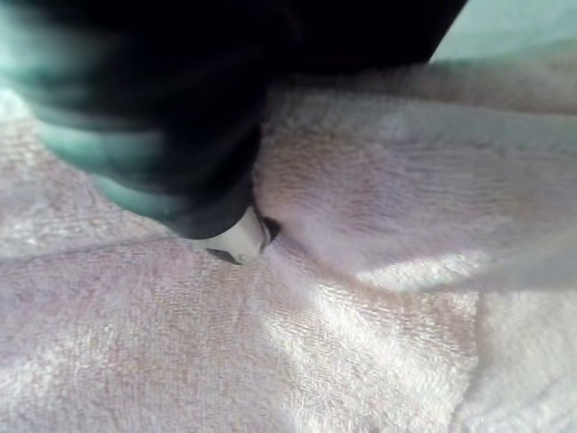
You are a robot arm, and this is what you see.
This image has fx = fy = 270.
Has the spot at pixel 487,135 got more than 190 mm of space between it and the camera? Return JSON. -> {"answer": false}
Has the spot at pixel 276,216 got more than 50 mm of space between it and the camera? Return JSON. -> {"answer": true}
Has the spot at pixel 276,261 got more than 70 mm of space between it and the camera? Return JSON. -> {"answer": true}
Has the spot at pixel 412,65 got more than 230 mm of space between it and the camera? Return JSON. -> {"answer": false}
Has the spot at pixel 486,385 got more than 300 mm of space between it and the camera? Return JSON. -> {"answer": false}
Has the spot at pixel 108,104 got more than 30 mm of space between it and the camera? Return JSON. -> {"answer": true}
